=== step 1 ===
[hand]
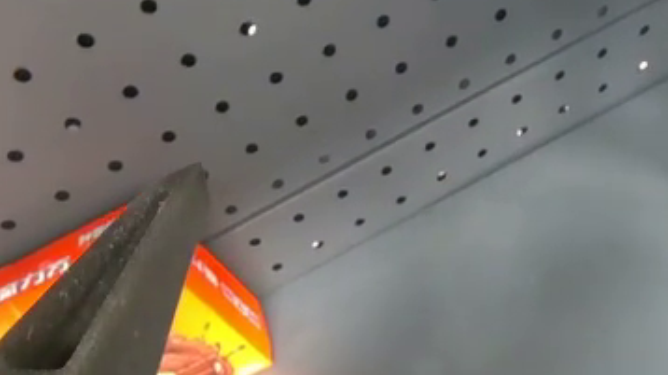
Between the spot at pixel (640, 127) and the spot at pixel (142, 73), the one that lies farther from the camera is the spot at pixel (640, 127).
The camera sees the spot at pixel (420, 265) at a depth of 0.30 m.
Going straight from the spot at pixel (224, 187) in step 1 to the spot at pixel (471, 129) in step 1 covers 0.12 m.
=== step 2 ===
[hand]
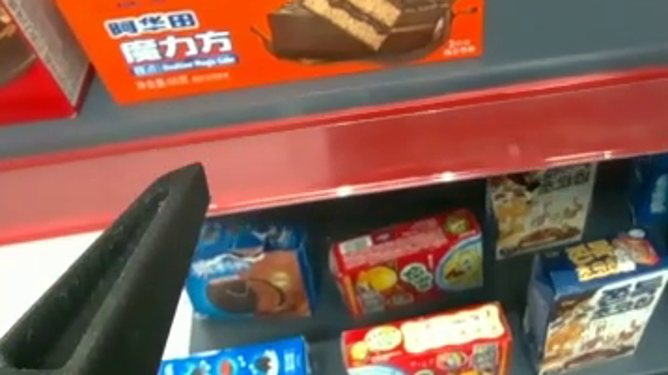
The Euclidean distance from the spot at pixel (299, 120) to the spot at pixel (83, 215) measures 0.10 m.
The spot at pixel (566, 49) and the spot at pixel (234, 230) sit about 0.38 m from each other.
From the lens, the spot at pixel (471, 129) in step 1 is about 0.30 m away.
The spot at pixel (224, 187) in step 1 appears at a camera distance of 0.28 m.
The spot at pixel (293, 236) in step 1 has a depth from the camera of 0.31 m.
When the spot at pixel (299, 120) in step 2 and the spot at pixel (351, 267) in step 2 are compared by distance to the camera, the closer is the spot at pixel (299, 120) in step 2.
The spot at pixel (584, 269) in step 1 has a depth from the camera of 0.27 m.
